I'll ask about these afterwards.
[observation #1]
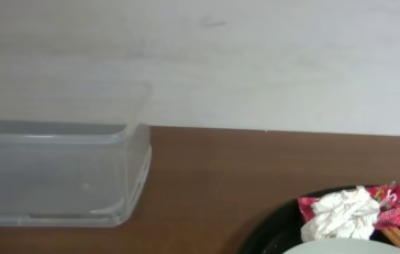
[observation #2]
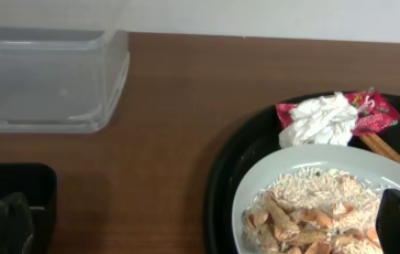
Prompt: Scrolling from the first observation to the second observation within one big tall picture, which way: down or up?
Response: Down.

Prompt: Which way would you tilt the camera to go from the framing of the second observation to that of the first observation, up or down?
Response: Up.

